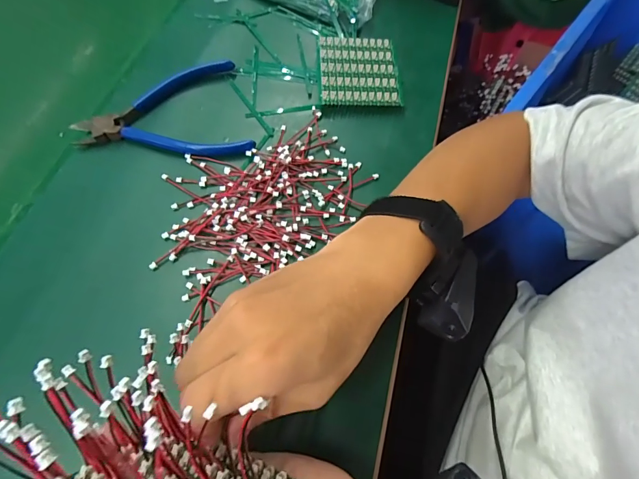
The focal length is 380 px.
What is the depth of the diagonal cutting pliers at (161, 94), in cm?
33.5
